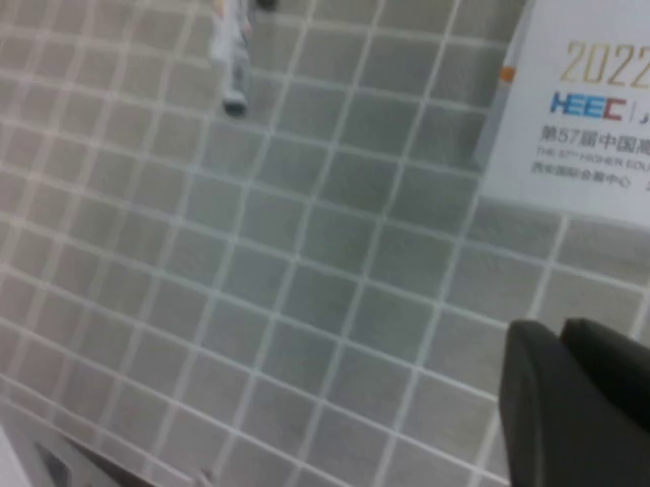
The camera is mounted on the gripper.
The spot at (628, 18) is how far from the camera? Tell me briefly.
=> That's 11 inches.
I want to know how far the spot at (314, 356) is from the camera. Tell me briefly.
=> Depth: 15 inches.
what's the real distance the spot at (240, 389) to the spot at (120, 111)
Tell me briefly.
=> Just about 9 inches.
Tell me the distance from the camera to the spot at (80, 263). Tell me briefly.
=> The depth is 18 inches.
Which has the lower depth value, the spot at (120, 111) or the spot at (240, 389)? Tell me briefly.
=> It's the spot at (240, 389).
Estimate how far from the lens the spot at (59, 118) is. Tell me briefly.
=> Approximately 19 inches.
